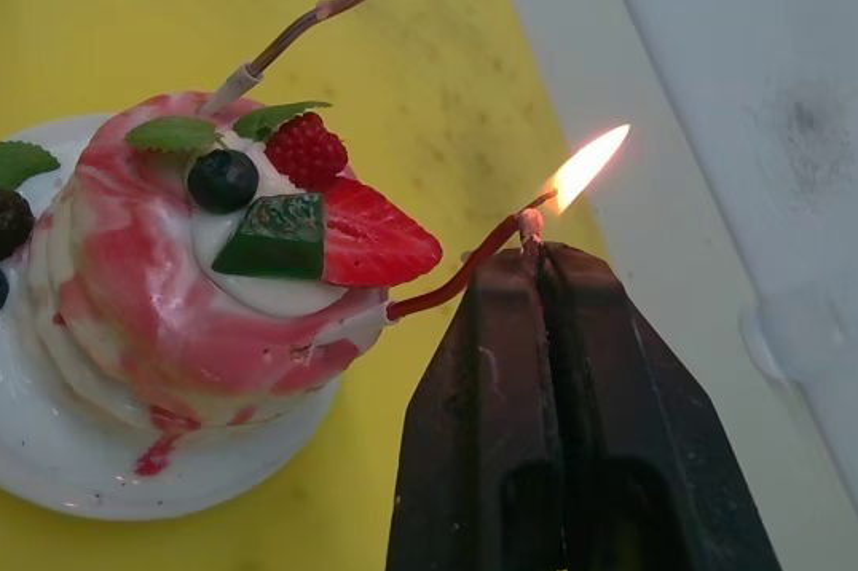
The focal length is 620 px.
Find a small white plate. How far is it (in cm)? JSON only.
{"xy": [40, 447], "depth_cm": 14.7}
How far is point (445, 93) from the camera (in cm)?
35.6
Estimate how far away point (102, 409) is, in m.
0.147
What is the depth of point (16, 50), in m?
0.198
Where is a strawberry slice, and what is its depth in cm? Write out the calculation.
Pixel: (377, 248)
Opposite edges: (327, 232), (426, 232)
Size in pixels = 426 - 327 = 99 px
True size ≈ 2.3 cm
Distance from the camera = focal length * true size / size in pixels = 620 * 2.3 / 99 = 14.4 cm
